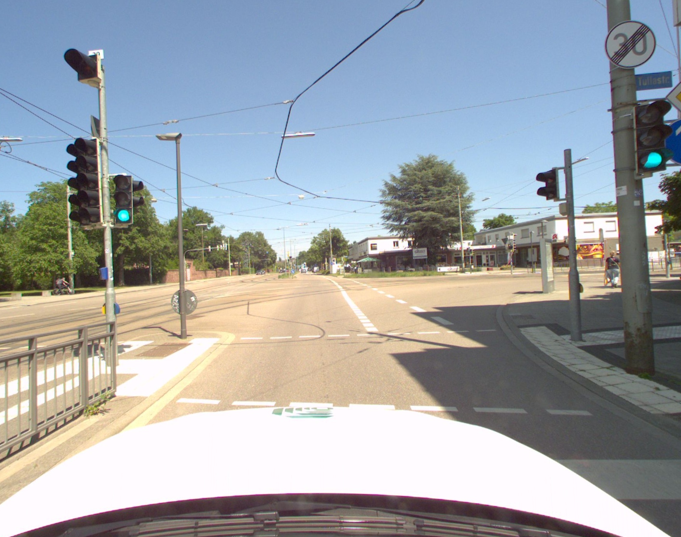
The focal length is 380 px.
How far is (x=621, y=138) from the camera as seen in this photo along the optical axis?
5278 mm

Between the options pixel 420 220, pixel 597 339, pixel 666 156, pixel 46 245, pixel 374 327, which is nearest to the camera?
pixel 666 156

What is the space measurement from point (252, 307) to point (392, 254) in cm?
5824

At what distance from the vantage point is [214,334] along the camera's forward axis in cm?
856

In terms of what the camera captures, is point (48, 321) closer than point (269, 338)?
No

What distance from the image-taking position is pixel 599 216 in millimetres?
54626

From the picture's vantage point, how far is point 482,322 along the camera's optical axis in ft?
32.4

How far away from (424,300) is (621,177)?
36.6 feet

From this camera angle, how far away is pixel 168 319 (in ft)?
38.8

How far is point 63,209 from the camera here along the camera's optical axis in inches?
1312

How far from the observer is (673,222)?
12823 millimetres

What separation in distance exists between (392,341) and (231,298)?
566 inches

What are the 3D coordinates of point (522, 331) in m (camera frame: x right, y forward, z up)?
(3.81, 8.54, -1.32)

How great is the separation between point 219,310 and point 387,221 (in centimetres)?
5250

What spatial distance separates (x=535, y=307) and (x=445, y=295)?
5671 millimetres

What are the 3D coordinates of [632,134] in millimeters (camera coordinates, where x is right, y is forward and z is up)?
(3549, 5083, 1636)

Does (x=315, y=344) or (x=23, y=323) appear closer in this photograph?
(x=315, y=344)

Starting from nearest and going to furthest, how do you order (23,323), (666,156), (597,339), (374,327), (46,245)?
(666,156)
(597,339)
(374,327)
(23,323)
(46,245)

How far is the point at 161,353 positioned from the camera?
672 centimetres

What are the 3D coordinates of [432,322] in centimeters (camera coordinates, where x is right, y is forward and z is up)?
(229, 1003, -138)

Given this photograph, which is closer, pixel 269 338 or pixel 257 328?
pixel 269 338

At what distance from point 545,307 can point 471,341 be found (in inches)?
223

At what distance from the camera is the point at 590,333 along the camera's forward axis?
7869mm
